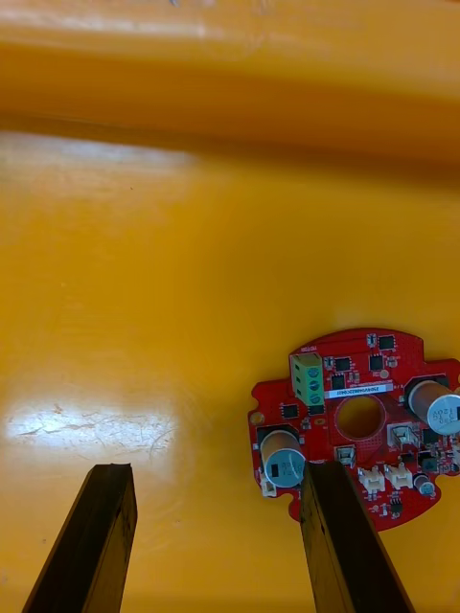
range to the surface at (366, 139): 12.7 centimeters
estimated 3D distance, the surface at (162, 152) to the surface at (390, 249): 9.0 centimeters
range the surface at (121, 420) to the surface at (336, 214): 12.0 centimeters
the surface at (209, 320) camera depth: 14.7 centimeters
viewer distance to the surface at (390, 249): 14.0 centimeters
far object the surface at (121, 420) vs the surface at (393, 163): the surface at (121, 420)
